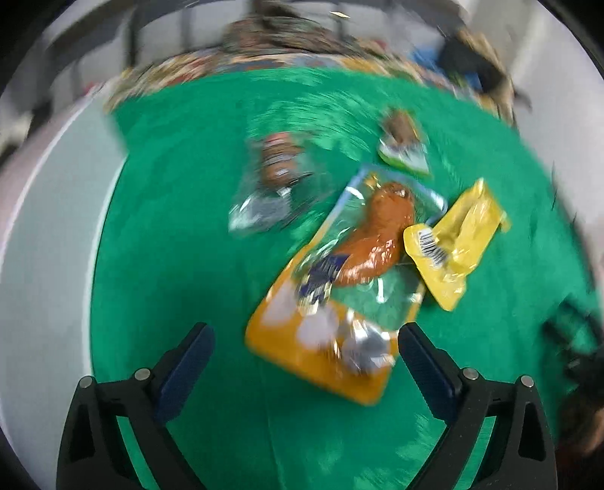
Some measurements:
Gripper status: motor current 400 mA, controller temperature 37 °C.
In the actual world, the orange-edged packet at <332, 302> is how far from the green bedspread at <170, 245> (centimeters)? Round it.
Answer:
13
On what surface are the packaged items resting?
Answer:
A green patterned cloth
Tell me if the orange-edged packet at <332, 302> is farther away than the spot at pixel <289, 60>. (Y/N)
Answer:
N
Is the yellow packet at <457, 245> at a shallower depth than the spot at pixel <443, 399>? (Y/N)
Answer:
N
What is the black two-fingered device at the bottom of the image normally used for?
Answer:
It is normally used for grasping and holding objects.
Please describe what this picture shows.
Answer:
Several packaged items, including a yellow wrapper and a larger clear packet with an orange edge, lie on green fabric in front of a black two-fingered gripper.
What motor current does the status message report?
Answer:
400 mA
